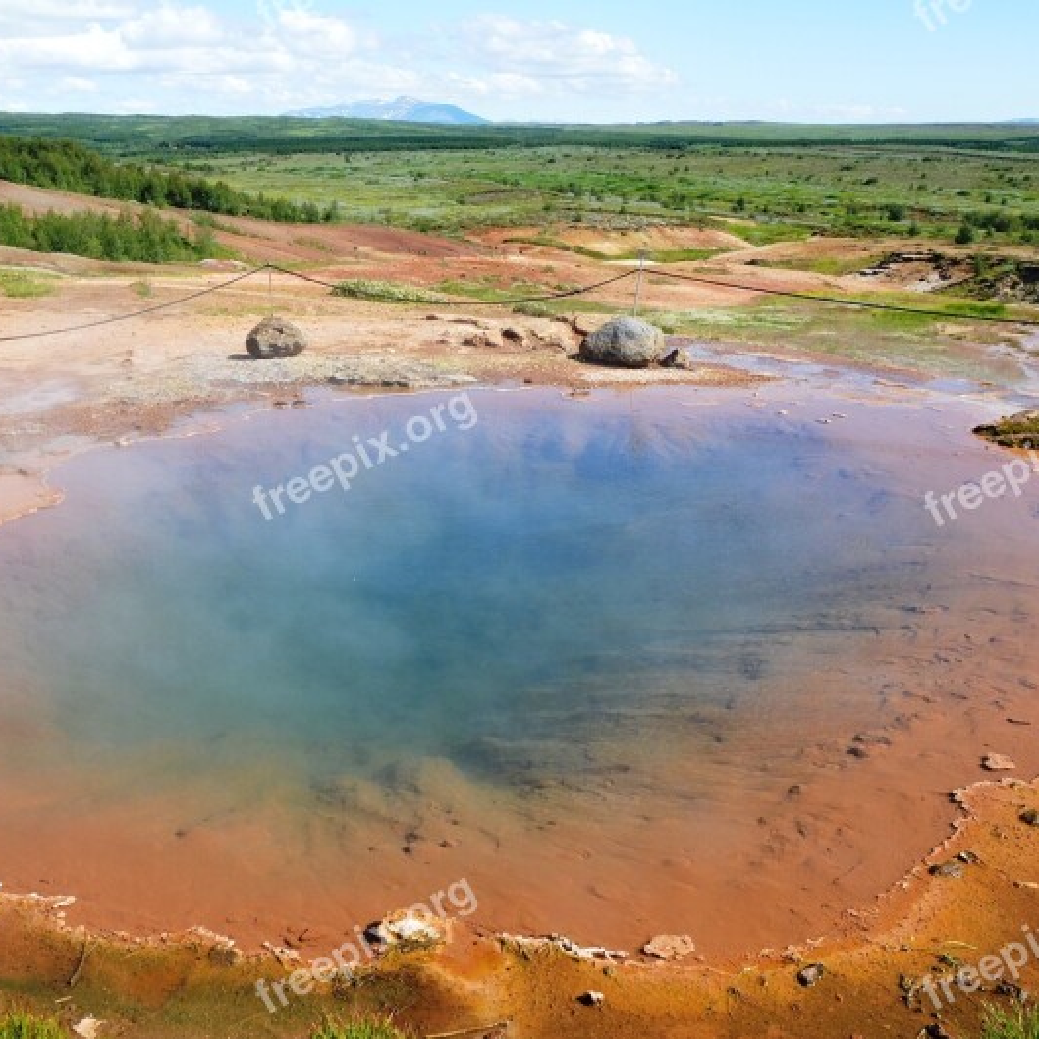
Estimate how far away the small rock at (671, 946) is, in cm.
532.8
